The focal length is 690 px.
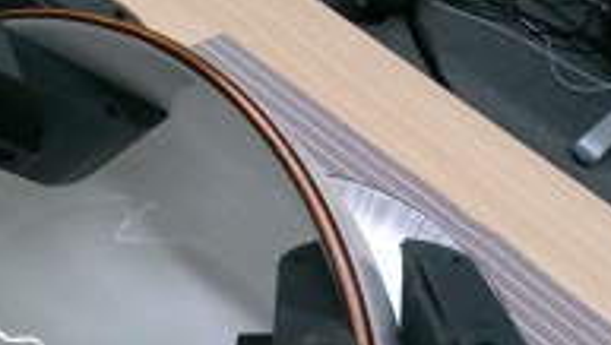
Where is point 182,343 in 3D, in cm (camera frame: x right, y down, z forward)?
(-2.6, 3.6, 14.3)

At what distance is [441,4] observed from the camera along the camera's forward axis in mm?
2087

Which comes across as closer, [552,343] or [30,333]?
[30,333]

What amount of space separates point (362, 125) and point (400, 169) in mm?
44

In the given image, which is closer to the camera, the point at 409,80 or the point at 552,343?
the point at 552,343

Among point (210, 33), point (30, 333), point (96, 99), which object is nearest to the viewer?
point (96, 99)

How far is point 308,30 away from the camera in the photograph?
541 millimetres

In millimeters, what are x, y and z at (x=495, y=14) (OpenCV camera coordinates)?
(571, -469, 2124)

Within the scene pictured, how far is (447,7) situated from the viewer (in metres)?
2.085

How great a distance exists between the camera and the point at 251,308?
0.449ft

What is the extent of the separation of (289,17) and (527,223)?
23.8cm

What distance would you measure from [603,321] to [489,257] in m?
0.078

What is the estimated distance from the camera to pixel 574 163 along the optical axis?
67.40 inches

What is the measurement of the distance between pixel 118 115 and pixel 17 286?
68 millimetres

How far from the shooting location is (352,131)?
1.523 ft

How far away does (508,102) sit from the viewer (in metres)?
1.810

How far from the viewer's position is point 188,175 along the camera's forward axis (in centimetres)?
12.6

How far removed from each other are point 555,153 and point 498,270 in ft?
4.594

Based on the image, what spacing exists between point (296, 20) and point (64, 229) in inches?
16.24

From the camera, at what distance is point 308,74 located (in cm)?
49.7

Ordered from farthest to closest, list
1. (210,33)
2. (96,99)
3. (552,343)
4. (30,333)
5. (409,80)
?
(409,80), (210,33), (552,343), (30,333), (96,99)

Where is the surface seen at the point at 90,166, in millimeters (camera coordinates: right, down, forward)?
(-35, -1, 114)
